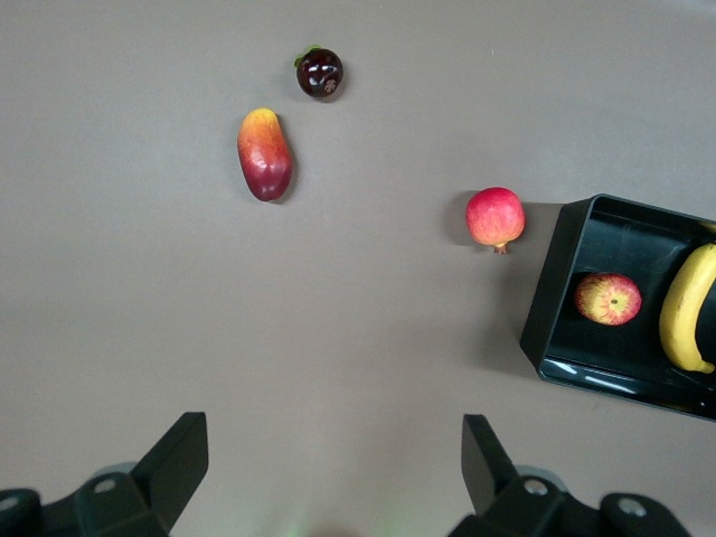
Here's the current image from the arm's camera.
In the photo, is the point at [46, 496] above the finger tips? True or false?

False.

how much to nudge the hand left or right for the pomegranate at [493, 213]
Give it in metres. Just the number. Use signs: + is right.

+0.178

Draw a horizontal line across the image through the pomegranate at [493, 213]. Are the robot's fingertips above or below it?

Below.

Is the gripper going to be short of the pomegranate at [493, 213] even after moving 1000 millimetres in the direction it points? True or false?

False.

